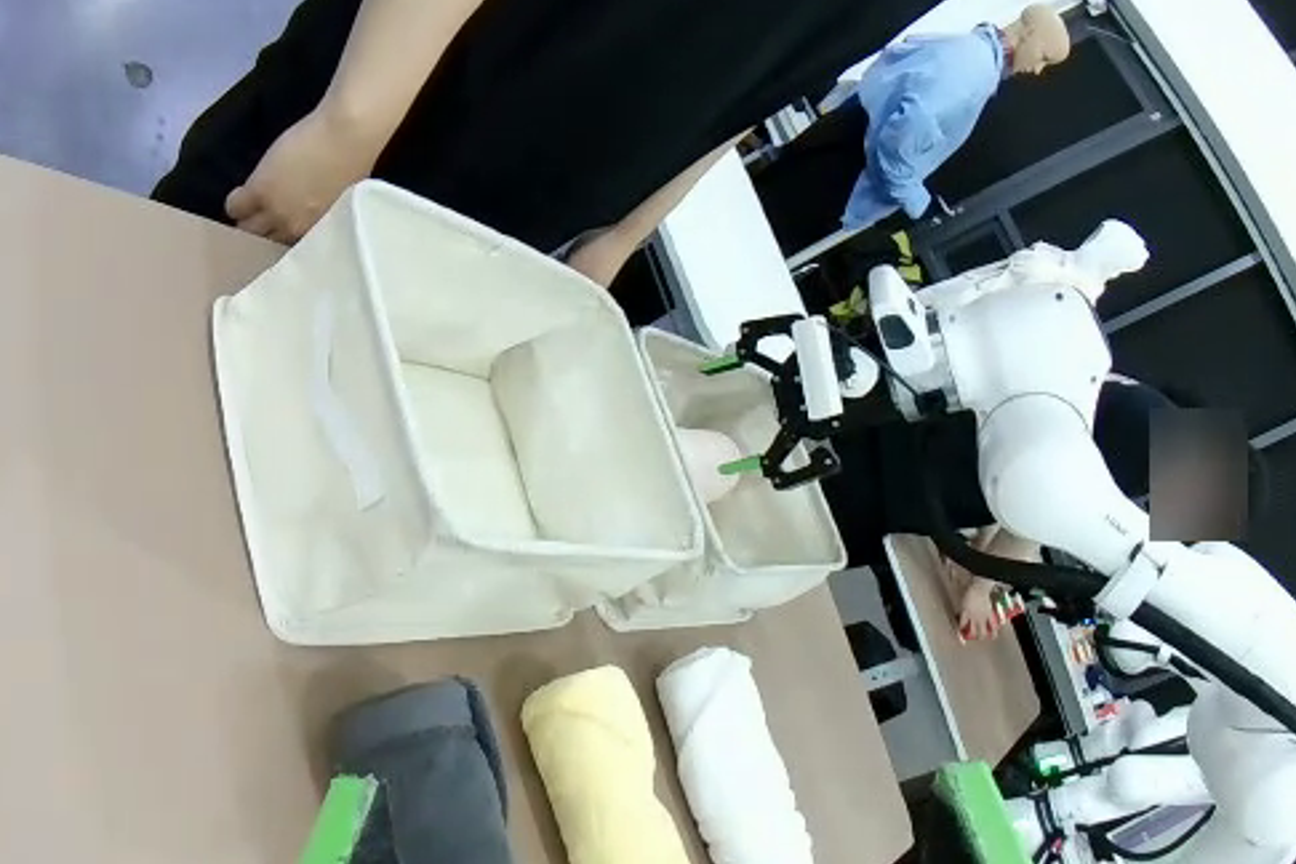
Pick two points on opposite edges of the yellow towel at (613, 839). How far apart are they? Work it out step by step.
Actual span ≈ 7.0 cm
Edge pixels: (568, 856), (671, 819)
Span in the image = √((671 − 568)² + (856 − 819)²) = 109 px
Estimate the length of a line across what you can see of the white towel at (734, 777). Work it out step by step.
Actual span ≈ 8.4 cm
Edge pixels: (685, 794), (783, 761)
Span in the image = √((783 − 685)² + (794 − 761)²) = 103 px
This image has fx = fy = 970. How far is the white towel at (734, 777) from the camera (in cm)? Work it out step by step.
Depth = focal length × actual span ÷ span in the image = 970 × 8.4 ÷ 103 = 79.1 cm
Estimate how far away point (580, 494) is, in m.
0.70
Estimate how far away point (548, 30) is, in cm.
63.8
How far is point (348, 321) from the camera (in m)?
0.48
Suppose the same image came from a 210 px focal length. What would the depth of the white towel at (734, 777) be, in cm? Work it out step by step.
Depth = focal length × actual span ÷ span in the image = 210 × 8.4 ÷ 103 = 17.1 cm
